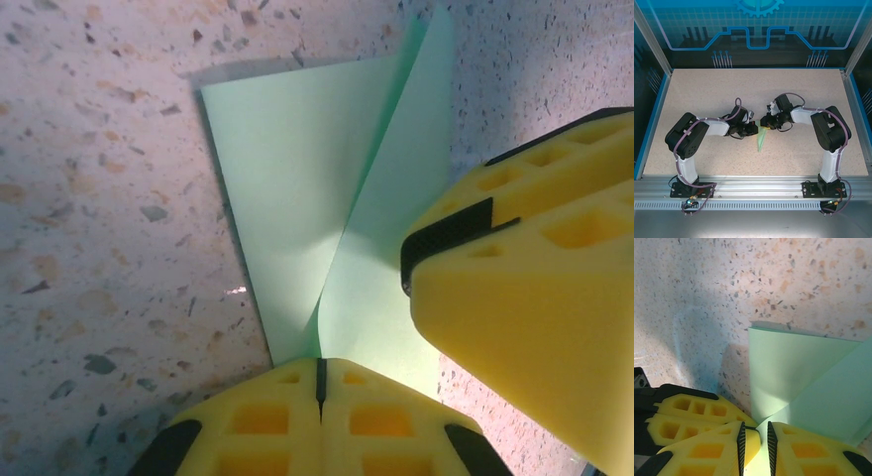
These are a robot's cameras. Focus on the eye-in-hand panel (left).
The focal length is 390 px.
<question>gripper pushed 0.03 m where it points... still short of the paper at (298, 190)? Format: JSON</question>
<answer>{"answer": false}</answer>
